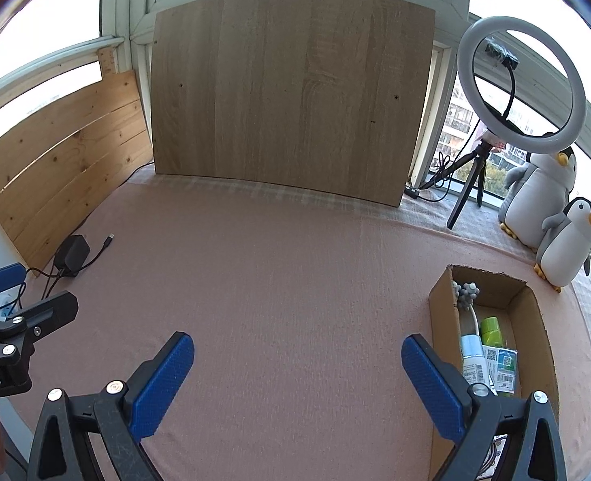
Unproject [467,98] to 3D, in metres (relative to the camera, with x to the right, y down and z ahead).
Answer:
(0.317, -0.275, 0.328)

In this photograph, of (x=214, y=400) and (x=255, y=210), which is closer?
(x=214, y=400)

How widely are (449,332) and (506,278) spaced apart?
5.67 inches

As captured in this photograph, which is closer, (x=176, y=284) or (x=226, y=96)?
(x=176, y=284)

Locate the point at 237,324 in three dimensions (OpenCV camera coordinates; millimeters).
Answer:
(-67, 95, 271)

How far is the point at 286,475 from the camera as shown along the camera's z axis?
5.98 inches

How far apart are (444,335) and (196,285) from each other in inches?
12.31

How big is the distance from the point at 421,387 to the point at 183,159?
570mm

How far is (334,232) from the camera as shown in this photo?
0.394 m

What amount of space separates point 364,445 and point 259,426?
0.348 ft

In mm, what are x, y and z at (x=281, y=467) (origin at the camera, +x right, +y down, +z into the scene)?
(-13, 205, 158)

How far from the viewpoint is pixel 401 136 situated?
39.0 centimetres

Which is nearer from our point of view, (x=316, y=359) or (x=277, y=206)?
(x=316, y=359)

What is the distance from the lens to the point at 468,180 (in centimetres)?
40.0

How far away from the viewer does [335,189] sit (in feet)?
1.551

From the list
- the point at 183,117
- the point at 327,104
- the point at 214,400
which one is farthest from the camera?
the point at 183,117

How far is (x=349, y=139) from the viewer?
0.417 meters

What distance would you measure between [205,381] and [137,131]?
0.619m

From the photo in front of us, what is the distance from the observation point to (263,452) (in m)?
0.168

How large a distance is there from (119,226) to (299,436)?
45.0 cm

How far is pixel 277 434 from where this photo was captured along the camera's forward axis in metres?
0.183

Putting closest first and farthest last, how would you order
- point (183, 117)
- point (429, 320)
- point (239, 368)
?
1. point (239, 368)
2. point (429, 320)
3. point (183, 117)

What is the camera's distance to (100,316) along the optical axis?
0.836 ft
